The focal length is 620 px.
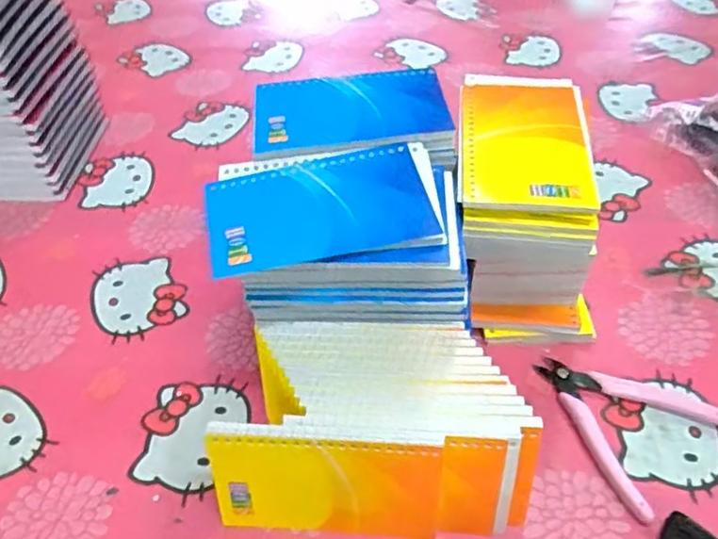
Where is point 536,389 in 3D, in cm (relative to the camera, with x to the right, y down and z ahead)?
(12.5, 8.4, 43.8)

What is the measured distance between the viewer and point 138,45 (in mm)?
800

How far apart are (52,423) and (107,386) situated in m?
0.043

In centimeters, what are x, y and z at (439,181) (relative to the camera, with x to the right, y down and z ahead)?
(5.1, -5.5, 39.2)

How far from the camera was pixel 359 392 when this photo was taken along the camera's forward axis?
1.185ft

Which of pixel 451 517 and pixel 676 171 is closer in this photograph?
pixel 451 517

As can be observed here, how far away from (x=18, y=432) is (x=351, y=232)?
0.908 feet

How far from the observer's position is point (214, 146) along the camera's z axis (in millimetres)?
656

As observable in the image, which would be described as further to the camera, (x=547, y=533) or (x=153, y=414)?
(x=153, y=414)

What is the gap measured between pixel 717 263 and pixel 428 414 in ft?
1.055

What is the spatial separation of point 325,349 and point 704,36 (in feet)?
2.289

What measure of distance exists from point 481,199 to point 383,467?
0.169 meters

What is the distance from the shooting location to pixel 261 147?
40.5 centimetres

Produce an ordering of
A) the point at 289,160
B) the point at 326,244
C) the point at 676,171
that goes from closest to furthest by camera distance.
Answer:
the point at 326,244 → the point at 289,160 → the point at 676,171

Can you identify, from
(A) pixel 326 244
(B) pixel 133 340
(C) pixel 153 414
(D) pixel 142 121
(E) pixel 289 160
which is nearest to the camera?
(A) pixel 326 244

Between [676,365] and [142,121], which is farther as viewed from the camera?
[142,121]

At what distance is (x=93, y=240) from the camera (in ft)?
1.835

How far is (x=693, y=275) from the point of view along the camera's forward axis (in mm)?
511

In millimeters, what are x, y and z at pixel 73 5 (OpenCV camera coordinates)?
(-415, -383, 905)

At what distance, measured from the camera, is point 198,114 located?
0.697 metres

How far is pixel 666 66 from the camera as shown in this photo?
748 mm

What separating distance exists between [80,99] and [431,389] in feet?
1.523

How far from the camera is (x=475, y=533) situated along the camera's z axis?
14.86 inches
